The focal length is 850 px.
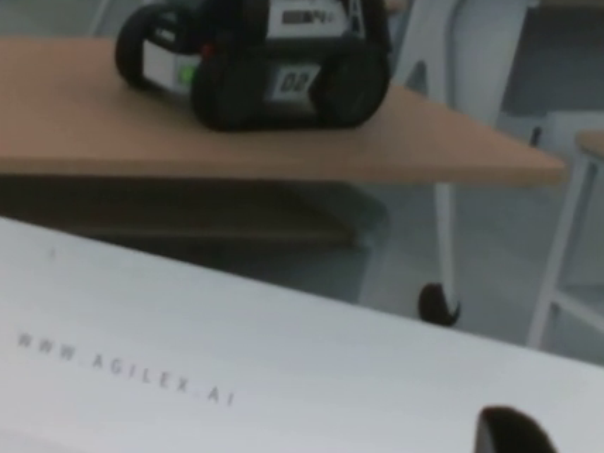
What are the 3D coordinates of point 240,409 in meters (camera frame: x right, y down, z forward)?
(-0.014, 0.042, 0.195)

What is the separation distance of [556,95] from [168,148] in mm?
88

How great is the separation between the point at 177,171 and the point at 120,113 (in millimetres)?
21

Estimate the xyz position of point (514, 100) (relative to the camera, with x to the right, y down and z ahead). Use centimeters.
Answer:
(4.5, -2.7, 18.3)

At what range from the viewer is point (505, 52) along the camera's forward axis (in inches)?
7.29

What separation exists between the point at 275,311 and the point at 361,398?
0.090 ft

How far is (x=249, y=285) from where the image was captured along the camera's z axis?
196 mm

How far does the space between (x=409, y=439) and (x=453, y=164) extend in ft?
0.195

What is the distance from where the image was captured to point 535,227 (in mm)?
180

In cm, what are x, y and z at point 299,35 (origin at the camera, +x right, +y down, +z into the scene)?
(-0.1, -4.4, 19.7)

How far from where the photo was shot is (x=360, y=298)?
0.616 ft

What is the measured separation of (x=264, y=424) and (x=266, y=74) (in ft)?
0.263

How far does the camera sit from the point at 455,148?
0.186m

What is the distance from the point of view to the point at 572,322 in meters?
0.176

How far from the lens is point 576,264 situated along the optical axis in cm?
17.7

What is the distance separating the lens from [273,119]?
19.7 centimetres

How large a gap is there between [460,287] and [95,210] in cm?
9.0

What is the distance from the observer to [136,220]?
205 mm
